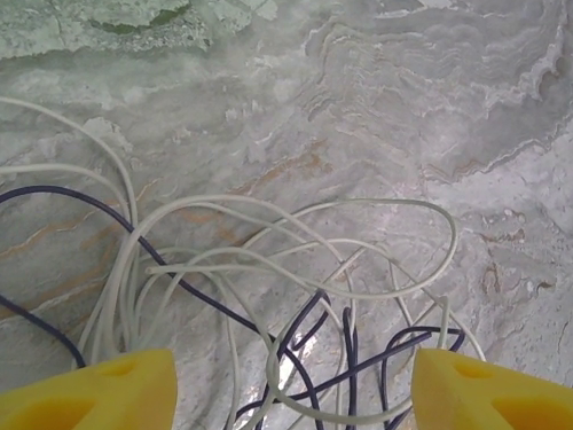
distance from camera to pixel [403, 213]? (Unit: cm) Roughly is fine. I'd estimate 21 cm.
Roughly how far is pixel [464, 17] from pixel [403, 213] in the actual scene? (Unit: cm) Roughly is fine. It comes to 13 cm.
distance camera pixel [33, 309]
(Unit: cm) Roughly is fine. Roughly 13 cm.
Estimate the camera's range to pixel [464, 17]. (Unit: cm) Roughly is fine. I'd say 26 cm.
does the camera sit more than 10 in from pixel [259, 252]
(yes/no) No.
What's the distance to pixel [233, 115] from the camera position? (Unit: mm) Its depth is about 175 mm.
